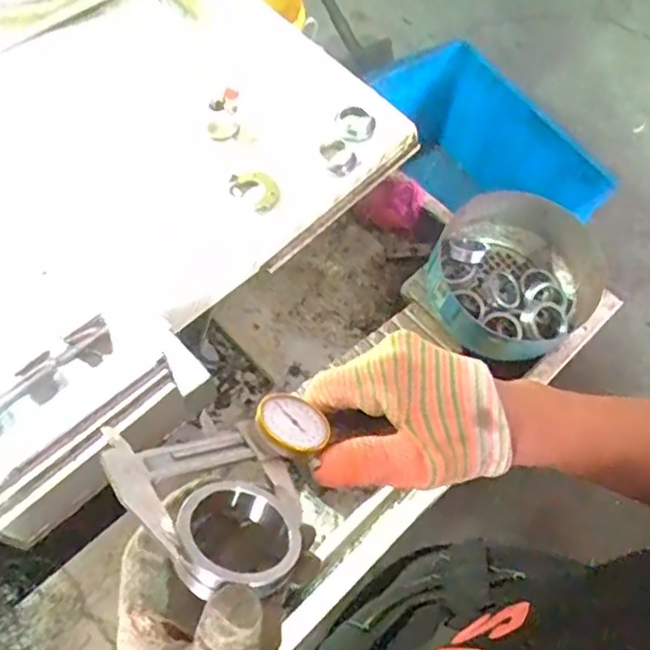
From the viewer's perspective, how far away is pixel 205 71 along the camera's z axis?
2.603ft

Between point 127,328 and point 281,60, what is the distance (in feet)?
1.342

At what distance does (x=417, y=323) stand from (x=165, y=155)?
36.6 centimetres

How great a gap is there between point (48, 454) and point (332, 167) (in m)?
0.440

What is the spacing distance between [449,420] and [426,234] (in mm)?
665

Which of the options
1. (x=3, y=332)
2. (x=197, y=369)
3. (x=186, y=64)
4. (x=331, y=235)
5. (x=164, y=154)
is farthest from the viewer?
(x=331, y=235)

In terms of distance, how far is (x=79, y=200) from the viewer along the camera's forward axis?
659mm

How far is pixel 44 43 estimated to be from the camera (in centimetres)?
113.1

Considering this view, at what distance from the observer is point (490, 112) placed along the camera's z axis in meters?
1.617

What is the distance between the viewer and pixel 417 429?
12.75 inches

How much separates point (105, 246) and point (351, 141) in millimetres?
324

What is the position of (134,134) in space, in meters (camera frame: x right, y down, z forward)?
(-0.219, -0.219, 0.724)

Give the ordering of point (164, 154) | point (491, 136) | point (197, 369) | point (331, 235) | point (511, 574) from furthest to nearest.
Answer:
point (491, 136) > point (331, 235) > point (164, 154) > point (197, 369) > point (511, 574)

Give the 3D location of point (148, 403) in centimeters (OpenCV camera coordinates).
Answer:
(-16.0, 7.1, 57.4)

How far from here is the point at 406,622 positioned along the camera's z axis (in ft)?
1.460

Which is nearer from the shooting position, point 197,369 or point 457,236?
point 197,369

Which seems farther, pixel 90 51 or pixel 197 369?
pixel 90 51

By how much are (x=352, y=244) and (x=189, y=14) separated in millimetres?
560

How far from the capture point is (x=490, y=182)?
6.031ft

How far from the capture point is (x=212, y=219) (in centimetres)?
70.7

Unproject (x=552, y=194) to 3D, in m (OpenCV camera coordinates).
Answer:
(0.628, -0.360, 1.746)

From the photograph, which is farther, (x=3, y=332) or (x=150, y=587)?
(x=3, y=332)

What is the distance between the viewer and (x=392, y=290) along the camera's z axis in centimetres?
93.7
